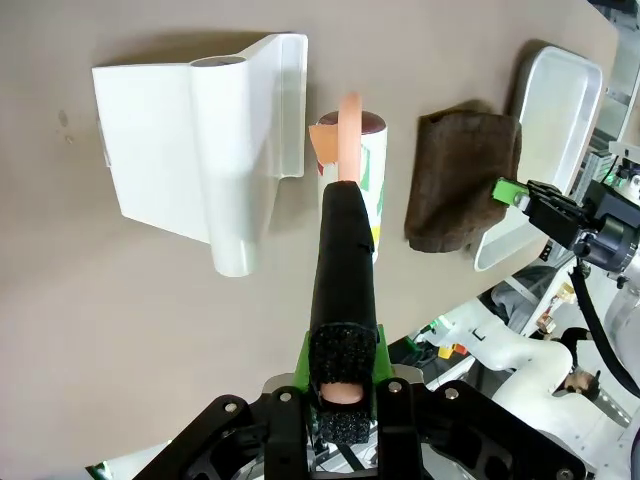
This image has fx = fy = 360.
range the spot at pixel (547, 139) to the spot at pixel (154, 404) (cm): 68.8
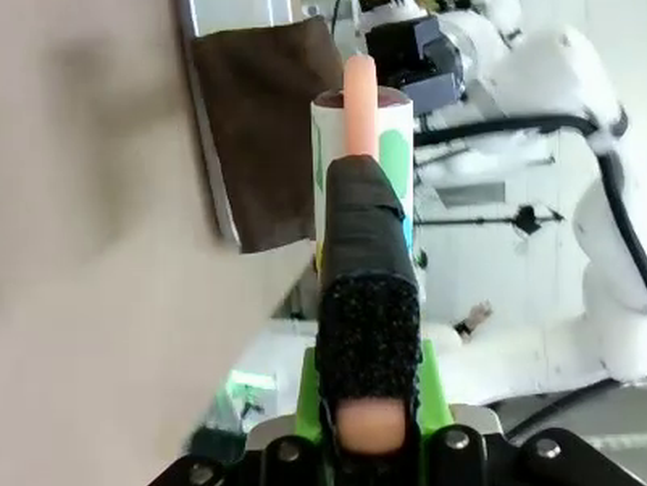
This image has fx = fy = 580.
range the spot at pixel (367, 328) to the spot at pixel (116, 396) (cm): 44.3
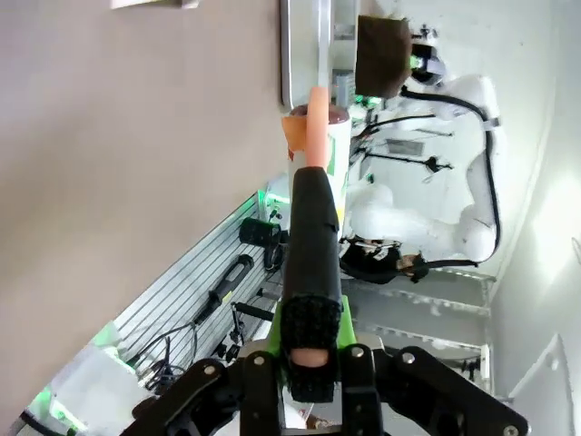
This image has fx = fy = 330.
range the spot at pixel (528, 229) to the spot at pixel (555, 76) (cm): 195.3
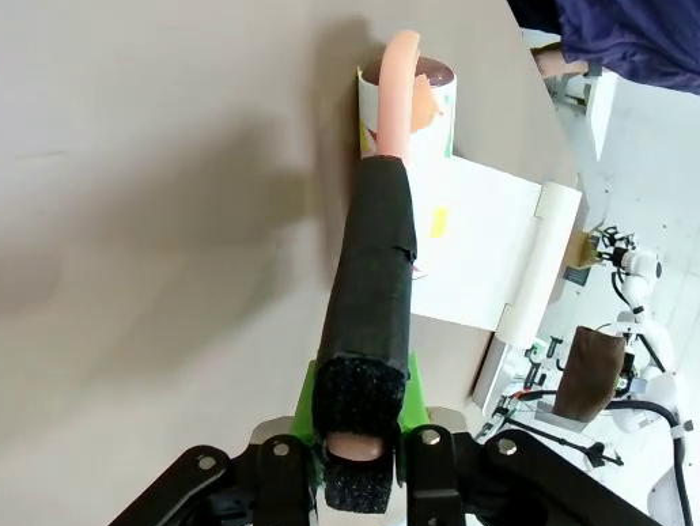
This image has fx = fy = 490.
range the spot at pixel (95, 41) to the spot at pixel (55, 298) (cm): 7.4
